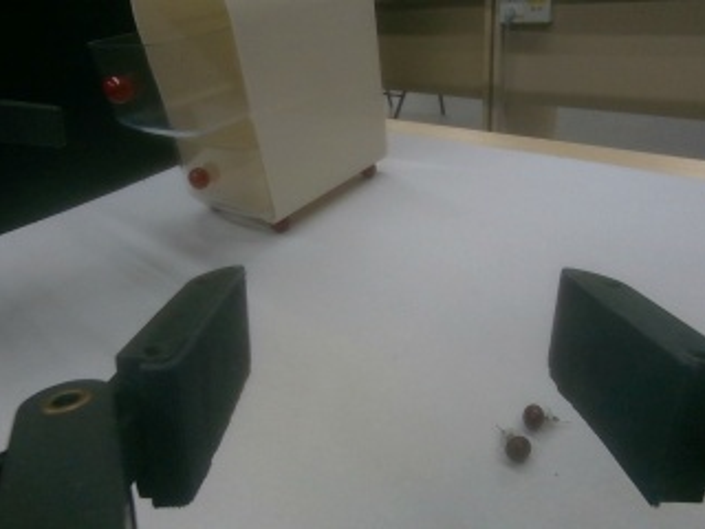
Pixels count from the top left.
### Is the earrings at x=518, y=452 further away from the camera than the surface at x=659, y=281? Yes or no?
No.

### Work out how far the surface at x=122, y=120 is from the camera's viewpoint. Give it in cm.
About 34.7 cm.

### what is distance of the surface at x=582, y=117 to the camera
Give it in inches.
About 62.2 in.

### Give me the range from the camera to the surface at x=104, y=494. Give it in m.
About 0.048 m.

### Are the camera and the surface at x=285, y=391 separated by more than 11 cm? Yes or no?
Yes.

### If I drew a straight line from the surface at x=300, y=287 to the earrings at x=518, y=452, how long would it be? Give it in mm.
About 184 mm.

